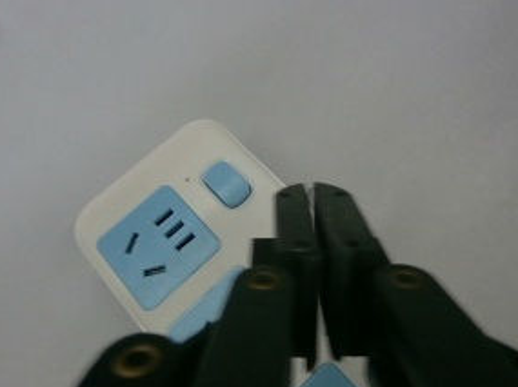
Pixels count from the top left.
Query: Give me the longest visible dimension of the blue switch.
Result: 0.7 inches
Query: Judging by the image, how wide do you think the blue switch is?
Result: 0.5 inches
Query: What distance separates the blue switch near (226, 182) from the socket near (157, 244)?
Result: 1.3 inches
